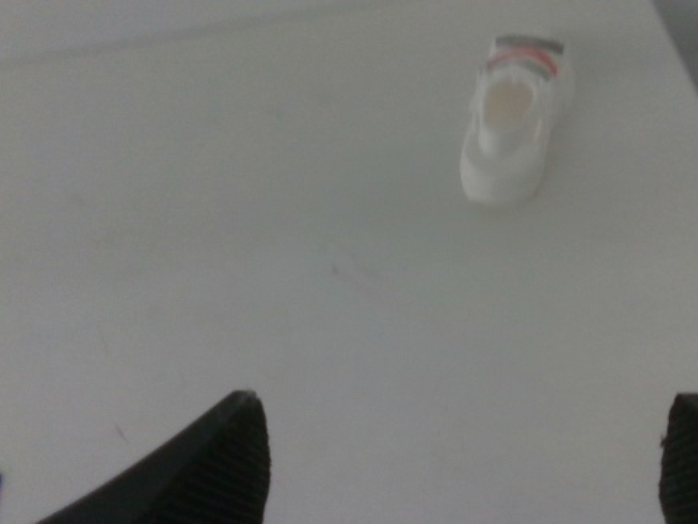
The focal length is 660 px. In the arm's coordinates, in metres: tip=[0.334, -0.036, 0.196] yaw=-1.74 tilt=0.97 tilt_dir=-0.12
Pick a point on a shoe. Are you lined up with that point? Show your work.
Shoe: pixel (515, 124)
Going straight down, the gripper lands: below the picture
Error right in the picture ~ 0.031 m
Error up in the picture ~ 0.234 m
Picture right, in the arm's axes = (cos(yaw), sin(yaw)) = (cos(-1.74), sin(-1.74)) = (-0.168, -0.986)
Picture up, in the arm's axes = (-sin(yaw), cos(yaw)) = (0.986, -0.168)
Move = error right * picture right + error up * picture up = 0.031 * (-0.168, -0.986) + 0.234 * (0.986, -0.168) = (0.226, -0.070) m
Target = tip + move = (0.334, -0.036) + (0.226, -0.070) = (0.560, -0.106) m
Length of the move = sqrt(0.226**2 + (-0.070)**2) = 0.237 m
Lined up (within 0.02 m)? 0.237 >= 0.02, so no
